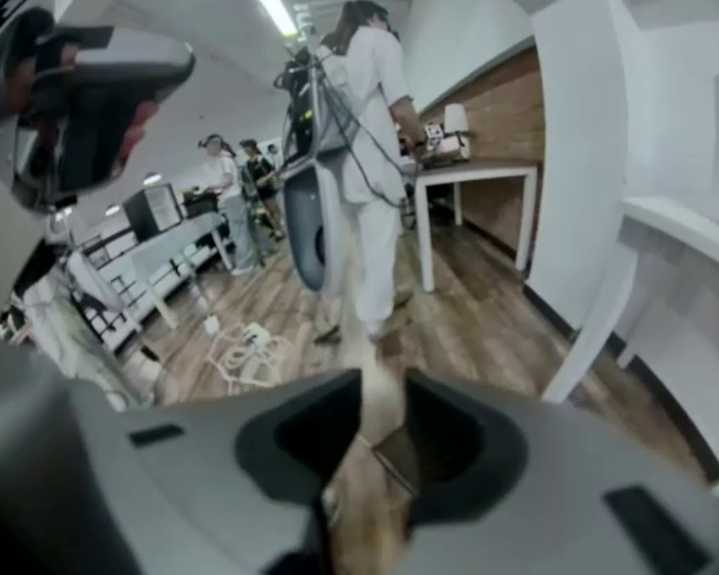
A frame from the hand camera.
At what distance from the camera does pixel (x=432, y=239) appear in centimetres? Return JSON.
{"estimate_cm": 200}
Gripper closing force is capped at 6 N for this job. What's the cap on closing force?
6 N
Camera distance of the point at (x=401, y=456) in centimetres? Return JSON.
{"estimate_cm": 61}
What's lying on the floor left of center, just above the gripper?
A messy bundle of white cable.
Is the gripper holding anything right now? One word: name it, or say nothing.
Nothing
how far apart pixel (x=432, y=239) and pixel (x=528, y=252)
[centimetres] Return JSON.
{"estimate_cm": 99}
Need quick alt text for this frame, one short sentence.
Wide-angle gripper view of people wearing gear and standing at tables in a room with a wood-look floor.
